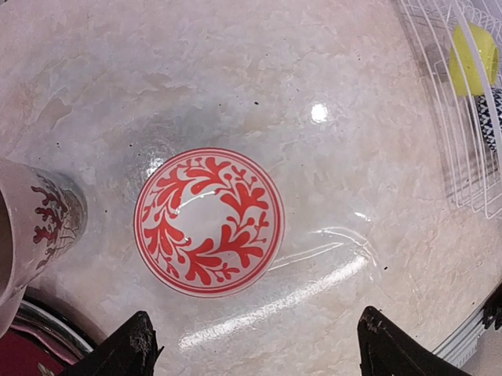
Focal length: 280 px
Prompt: Which side of the gripper, from the camera's view, would a correct description put the beige mug on, left or right?
Response: left

Prompt: Suppose two grippers wait at opposite side edges of the image. Which one, right or left, has the shorter reach to the beige mug?
Response: left

